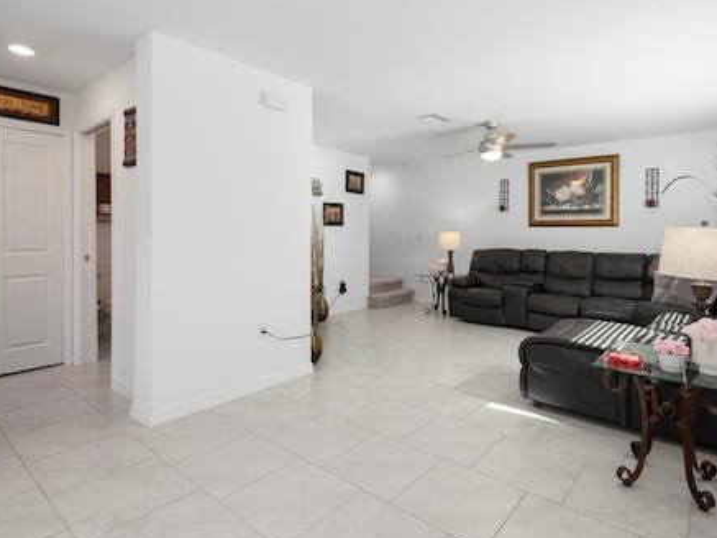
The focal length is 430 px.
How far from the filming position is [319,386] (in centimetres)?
359

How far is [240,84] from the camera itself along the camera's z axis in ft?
10.6

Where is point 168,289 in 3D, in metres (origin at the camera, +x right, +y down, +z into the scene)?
(-1.24, 0.12, 2.99)

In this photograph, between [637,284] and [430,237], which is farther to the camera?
[430,237]

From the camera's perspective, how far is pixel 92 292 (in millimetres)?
4310

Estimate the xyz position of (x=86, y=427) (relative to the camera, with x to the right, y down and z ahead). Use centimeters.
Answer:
(-170, 99, 299)

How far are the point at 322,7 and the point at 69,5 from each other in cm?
140

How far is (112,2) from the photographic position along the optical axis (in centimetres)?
241

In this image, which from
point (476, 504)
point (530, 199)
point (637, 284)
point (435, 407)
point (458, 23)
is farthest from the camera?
point (530, 199)

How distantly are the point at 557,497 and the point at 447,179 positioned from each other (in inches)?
237

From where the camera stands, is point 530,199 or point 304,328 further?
point 530,199

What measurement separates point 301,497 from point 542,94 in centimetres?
357

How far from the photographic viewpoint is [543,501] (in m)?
1.97

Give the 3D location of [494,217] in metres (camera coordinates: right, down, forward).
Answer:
(2.27, -0.87, 6.81)

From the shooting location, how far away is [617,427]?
8.74 ft

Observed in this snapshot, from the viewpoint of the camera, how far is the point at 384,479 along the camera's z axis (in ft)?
7.29

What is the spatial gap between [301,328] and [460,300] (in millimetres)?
2925

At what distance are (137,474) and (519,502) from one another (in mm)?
1903

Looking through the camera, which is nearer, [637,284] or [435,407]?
[435,407]

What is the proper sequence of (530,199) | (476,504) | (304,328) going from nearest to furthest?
1. (476,504)
2. (304,328)
3. (530,199)

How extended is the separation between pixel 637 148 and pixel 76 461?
653 cm

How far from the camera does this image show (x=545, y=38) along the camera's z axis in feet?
8.35

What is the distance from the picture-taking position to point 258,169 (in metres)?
3.40
